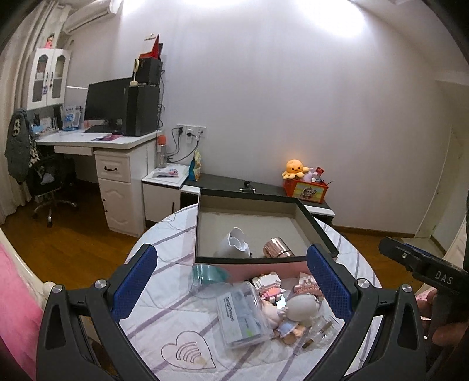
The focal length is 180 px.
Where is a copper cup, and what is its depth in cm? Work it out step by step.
Position in the image: (275, 248)
Edge pixels: (262, 248), (288, 247)
Size in pixels = √((288 − 262)² + (248 − 247)²) = 26 px
Actual size ≈ 4.8 cm
Distance = focal length × actual size ÷ size in pixels = 180 × 4.8 ÷ 26 = 33.2 cm
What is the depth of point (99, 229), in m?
1.186
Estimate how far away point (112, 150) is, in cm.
92.9
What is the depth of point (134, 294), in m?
0.070
